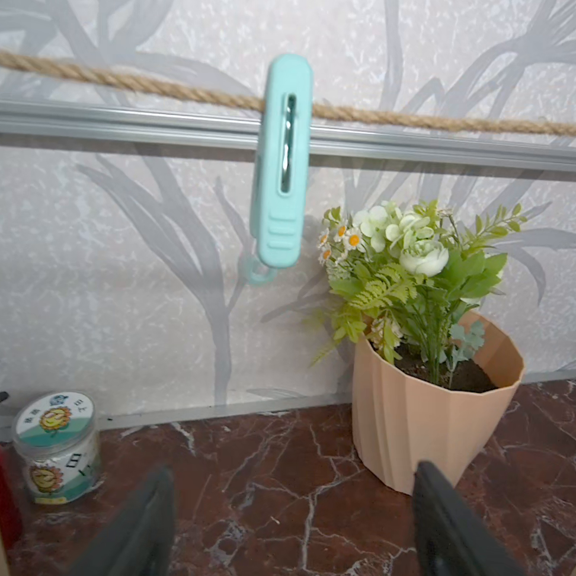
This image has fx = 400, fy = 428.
Question: In the gripper frame, how far must I translate up or down so I'm aligned with the teal clothespin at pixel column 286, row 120? Tell me briefly.
Answer: About 6.9 cm up.

Question: Is the gripper currently to the right of the ribbed flowerpot, so that it must move left? (yes/no)
Answer: no

Question: How far away along the pointing direction is the teal clothespin from the gripper fingertips? Tell me briefly.
Answer: About 5.8 cm.

Question: Would the gripper still be short of the ribbed flowerpot after advancing 60 cm in the direction it points? (yes/no)
Answer: no

